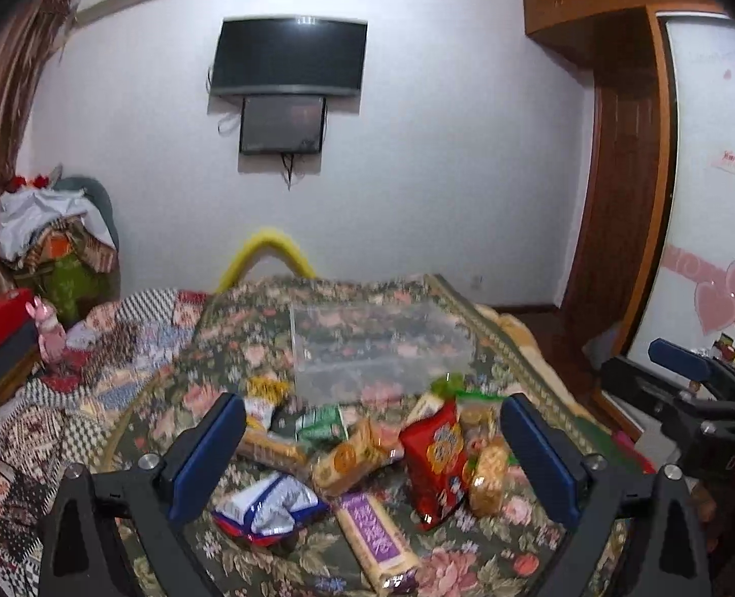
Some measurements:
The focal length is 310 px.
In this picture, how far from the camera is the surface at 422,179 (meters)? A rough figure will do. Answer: 1.6
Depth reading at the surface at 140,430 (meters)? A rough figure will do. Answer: 0.3
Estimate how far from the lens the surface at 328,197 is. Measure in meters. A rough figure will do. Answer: 1.5
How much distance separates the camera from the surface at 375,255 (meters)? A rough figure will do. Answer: 1.7
